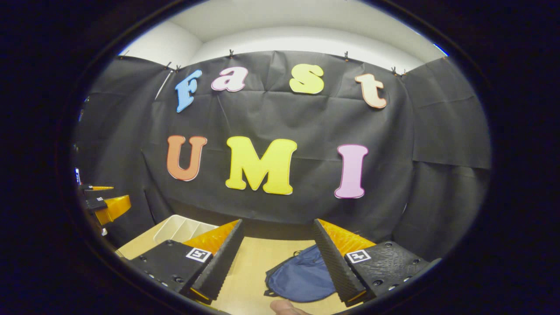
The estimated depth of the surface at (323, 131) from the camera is 26.1 in.
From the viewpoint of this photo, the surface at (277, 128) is 26.9 in away.
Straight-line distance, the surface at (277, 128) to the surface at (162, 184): 34.6 in.
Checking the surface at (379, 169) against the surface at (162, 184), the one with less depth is the surface at (379, 169).
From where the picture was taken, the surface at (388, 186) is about 24.8 in away.
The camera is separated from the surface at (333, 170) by 26.0 in.
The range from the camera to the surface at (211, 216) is 29.3 in.
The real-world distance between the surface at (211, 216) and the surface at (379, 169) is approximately 39.3 in.
